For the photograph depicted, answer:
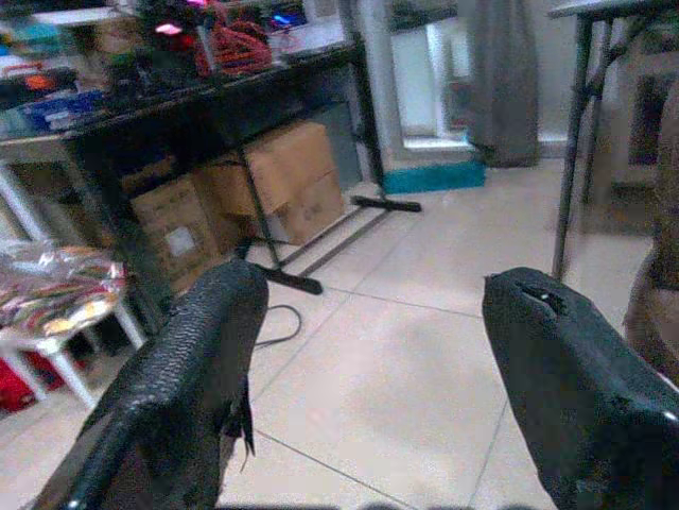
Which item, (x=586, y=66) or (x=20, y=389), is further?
(x=20, y=389)

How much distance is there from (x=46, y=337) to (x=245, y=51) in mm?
910

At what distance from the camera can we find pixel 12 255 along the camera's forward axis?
1.027m

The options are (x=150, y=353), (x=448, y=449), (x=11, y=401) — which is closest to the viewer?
(x=150, y=353)

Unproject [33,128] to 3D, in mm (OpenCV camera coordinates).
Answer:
(-793, -326, 1097)

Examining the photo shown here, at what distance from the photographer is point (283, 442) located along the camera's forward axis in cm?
91.2

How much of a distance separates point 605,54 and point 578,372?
4.023 ft

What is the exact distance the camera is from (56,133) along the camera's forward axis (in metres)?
0.978

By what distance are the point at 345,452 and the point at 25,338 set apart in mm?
754

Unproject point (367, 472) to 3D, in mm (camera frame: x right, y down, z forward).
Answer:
(46, 415, 827)

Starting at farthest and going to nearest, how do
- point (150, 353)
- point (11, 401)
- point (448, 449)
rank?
point (11, 401), point (448, 449), point (150, 353)

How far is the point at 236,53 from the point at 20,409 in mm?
1130

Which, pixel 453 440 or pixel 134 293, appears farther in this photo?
pixel 134 293

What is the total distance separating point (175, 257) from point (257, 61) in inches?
26.65

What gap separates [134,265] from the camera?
1.111 meters

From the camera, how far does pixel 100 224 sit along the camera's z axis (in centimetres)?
105.3

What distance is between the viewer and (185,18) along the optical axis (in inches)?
46.28

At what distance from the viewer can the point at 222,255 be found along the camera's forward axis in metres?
1.589

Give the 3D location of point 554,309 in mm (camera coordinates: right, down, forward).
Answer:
(37, 9, 75)

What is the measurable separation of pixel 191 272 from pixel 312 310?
0.500 metres

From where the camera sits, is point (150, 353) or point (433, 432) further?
point (433, 432)

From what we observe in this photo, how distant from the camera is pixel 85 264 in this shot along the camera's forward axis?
104.8 centimetres

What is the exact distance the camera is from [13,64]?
1.186 meters
